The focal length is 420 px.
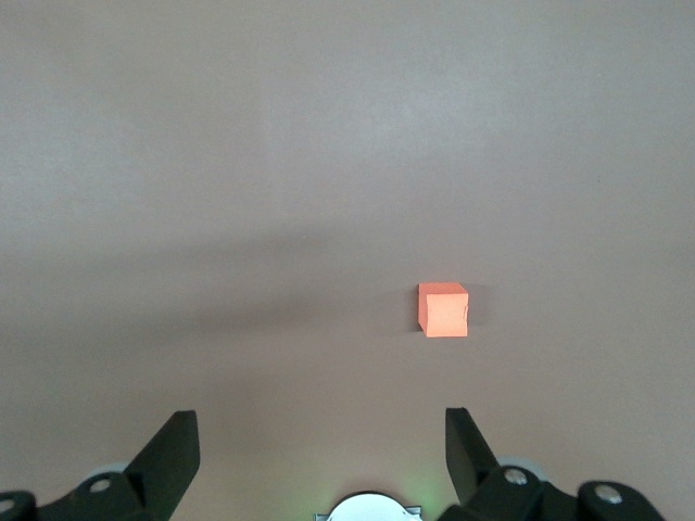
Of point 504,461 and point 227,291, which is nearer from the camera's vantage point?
point 227,291

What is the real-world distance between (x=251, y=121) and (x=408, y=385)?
464 millimetres

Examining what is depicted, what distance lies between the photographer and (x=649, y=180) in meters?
0.597

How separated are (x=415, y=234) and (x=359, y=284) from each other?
0.363 ft

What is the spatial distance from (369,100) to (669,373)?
0.635m

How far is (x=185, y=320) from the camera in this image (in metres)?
0.645

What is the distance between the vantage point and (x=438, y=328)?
1.929ft

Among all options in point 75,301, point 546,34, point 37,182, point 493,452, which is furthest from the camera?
point 493,452

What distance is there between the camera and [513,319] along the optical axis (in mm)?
646

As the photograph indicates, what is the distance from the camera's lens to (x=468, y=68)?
564mm

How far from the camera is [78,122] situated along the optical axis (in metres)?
0.579

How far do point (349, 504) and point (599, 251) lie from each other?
1.866ft

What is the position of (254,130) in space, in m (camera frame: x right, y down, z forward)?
(-0.133, -0.183, 0.582)

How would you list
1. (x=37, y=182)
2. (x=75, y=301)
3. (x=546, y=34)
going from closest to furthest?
(x=546, y=34)
(x=37, y=182)
(x=75, y=301)

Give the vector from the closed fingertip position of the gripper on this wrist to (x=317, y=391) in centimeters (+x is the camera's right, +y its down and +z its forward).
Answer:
(-4.1, 14.7, 50.8)

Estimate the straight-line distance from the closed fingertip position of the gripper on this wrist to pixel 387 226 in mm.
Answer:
467

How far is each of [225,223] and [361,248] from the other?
0.201 meters

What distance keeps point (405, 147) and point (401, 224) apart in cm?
10.9

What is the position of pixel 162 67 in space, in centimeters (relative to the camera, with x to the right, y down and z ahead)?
(-25.4, -26.3, 56.3)

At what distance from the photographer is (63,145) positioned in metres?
0.586

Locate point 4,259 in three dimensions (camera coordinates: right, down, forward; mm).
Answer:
(-516, -3, 622)

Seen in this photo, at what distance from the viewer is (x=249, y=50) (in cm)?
55.8

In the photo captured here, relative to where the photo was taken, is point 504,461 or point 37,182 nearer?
point 37,182

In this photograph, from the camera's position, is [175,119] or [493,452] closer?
[175,119]

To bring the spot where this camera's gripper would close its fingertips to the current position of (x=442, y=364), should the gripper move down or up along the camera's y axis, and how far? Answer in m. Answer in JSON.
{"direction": "down", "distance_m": 0.101}

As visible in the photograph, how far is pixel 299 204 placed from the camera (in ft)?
1.986

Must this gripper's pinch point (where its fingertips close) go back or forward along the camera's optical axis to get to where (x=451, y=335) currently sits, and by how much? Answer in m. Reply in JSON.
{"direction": "forward", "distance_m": 0.425}
